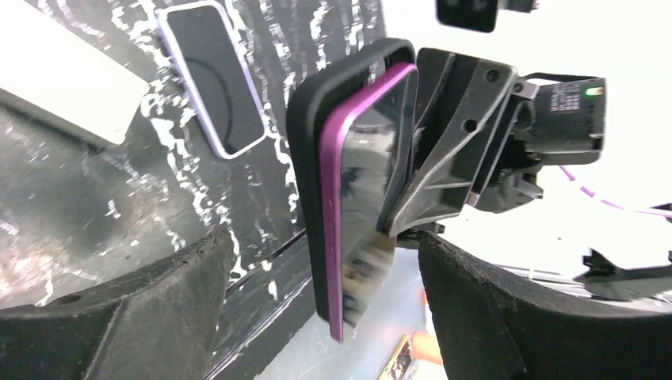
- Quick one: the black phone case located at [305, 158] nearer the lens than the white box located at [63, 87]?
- yep
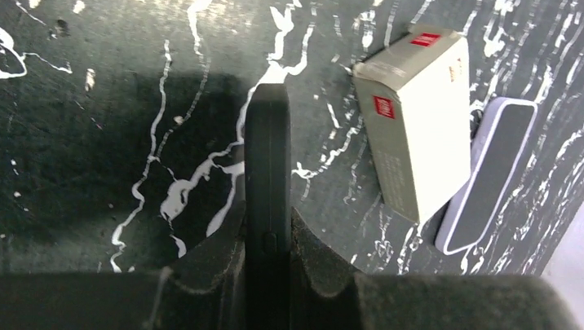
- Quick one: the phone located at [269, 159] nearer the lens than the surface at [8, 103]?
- yep
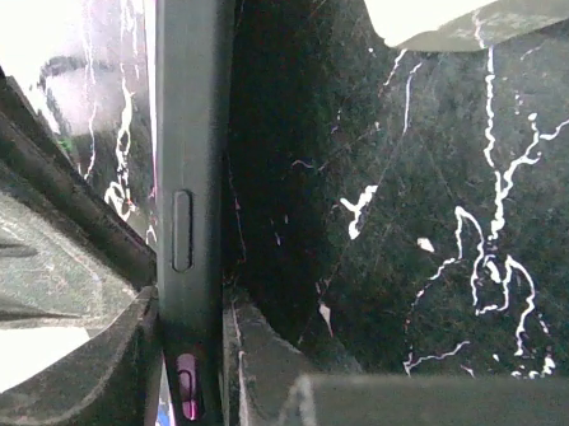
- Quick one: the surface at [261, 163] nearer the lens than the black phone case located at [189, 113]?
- nope
